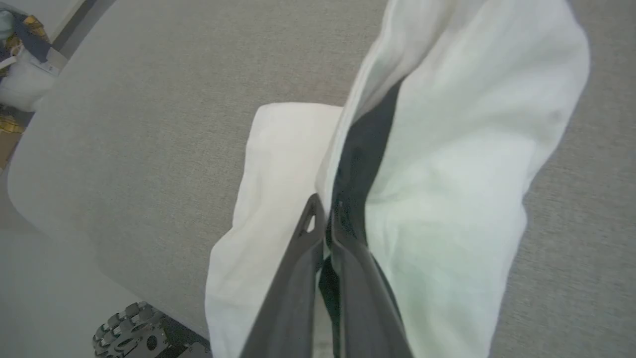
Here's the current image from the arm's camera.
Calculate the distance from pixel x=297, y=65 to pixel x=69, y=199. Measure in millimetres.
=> 329
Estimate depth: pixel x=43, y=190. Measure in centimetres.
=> 32.0
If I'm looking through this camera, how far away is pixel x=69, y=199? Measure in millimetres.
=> 296
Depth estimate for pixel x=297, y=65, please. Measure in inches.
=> 9.6
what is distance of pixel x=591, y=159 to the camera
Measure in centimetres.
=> 15.1
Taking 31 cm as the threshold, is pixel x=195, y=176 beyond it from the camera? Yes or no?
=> no
